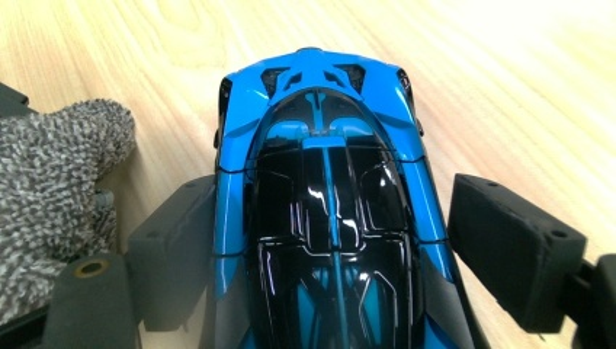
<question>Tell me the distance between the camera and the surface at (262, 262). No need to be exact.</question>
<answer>7 centimetres</answer>
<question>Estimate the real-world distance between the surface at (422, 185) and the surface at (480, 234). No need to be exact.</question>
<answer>2 centimetres</answer>
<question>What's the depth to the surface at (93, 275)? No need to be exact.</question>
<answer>5 centimetres</answer>
